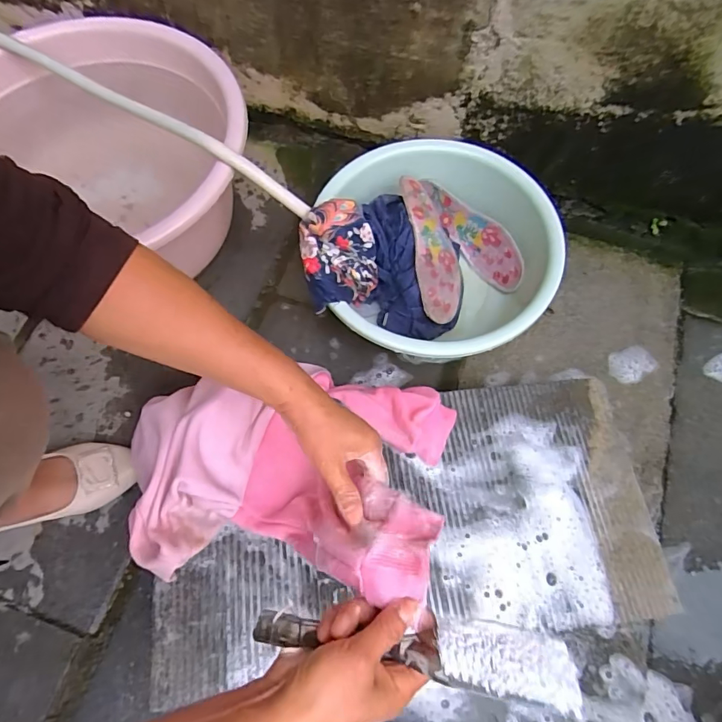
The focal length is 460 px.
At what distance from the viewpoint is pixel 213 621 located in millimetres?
485

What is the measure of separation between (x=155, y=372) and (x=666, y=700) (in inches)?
31.19

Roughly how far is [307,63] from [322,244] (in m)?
0.352

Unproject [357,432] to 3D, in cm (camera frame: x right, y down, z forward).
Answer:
(-0.3, 6.3, 40.7)

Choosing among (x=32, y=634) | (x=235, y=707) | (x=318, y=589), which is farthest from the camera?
(x=32, y=634)

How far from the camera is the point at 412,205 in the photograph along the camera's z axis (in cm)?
68.3

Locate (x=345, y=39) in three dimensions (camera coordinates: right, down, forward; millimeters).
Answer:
(-25, -488, 692)

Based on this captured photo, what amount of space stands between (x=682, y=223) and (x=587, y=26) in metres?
0.389

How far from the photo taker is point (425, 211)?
0.689 meters

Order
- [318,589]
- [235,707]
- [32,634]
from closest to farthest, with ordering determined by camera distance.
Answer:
[235,707] → [318,589] → [32,634]

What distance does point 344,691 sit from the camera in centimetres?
29.2

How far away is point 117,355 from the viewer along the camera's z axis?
0.702 meters

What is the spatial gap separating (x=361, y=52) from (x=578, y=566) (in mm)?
780

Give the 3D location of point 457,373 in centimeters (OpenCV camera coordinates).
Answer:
(14.9, 2.0, 70.7)

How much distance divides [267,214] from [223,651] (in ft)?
2.161

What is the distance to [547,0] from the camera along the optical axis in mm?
578

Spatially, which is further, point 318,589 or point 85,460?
point 85,460

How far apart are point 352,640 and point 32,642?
0.484 meters

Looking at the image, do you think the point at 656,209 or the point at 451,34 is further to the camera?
the point at 656,209

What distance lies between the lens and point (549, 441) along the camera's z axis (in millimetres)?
613

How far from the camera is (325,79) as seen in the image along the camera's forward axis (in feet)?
2.487

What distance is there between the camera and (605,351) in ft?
2.364

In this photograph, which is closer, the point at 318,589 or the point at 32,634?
the point at 318,589
